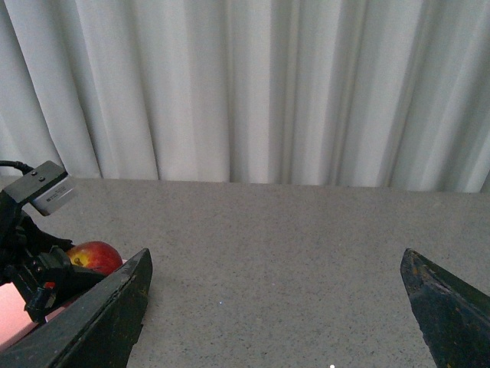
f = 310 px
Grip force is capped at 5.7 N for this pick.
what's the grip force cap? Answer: 5.7 N
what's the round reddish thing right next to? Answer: a black object with straps
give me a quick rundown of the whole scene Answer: A mostly empty grey floor runs back to a pale pleated curtain. A few items are bunched at the left edge: a black object, a round red and yellow fruit, and something pink. Dark gripper fingers show at the lower left and right.
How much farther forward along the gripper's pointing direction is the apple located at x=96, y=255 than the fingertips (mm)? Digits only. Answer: 192
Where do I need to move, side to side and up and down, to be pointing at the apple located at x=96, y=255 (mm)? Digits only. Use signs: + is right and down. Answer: -184, 178
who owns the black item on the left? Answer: Can't tell who owns it from a photo.
